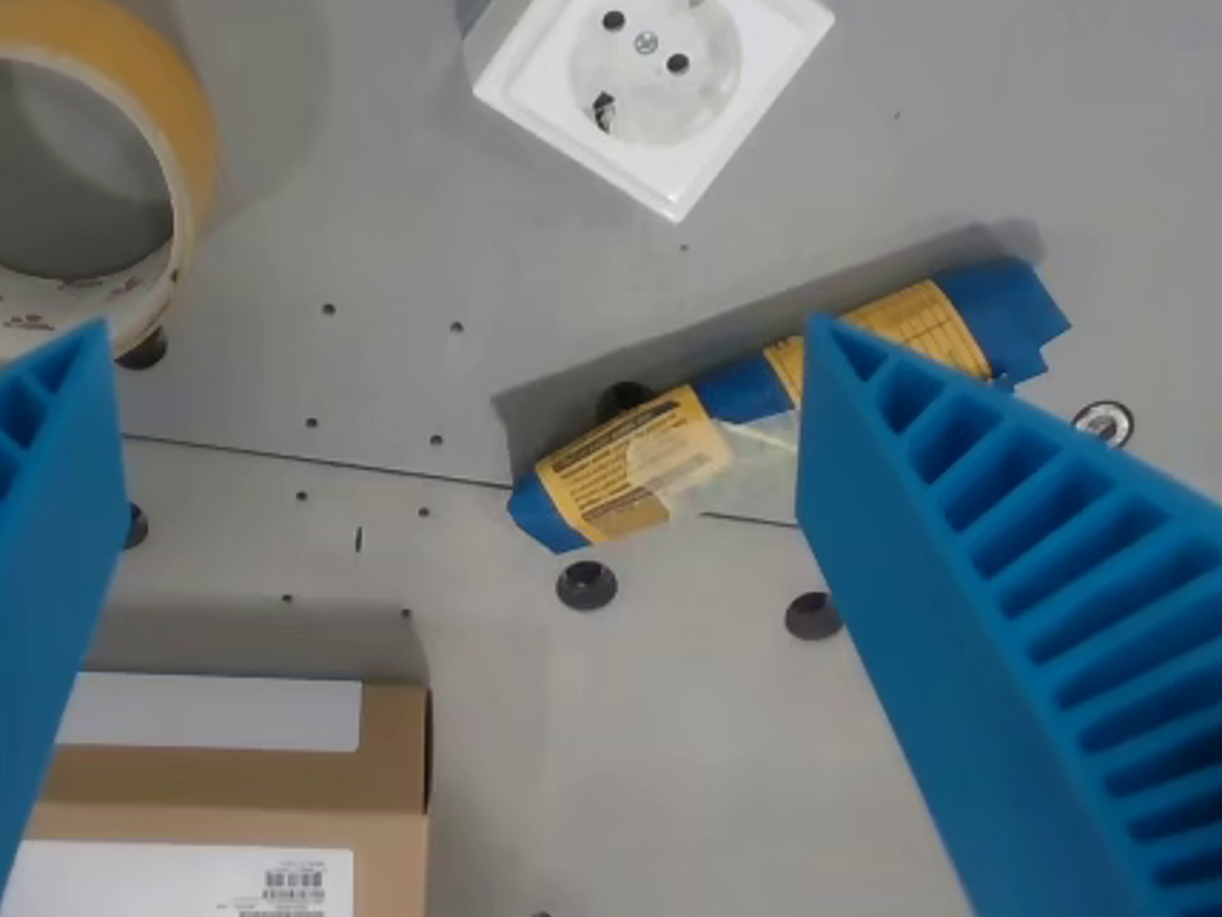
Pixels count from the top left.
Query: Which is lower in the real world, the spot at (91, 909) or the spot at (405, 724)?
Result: spot at (405, 724)
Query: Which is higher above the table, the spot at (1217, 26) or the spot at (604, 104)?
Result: spot at (604, 104)
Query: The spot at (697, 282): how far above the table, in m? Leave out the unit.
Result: 0.00
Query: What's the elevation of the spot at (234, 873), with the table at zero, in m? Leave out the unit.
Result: 0.06
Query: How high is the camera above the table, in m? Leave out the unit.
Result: 0.43
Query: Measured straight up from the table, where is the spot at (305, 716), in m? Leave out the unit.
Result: 0.02
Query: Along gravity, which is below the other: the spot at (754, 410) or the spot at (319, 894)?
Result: spot at (754, 410)
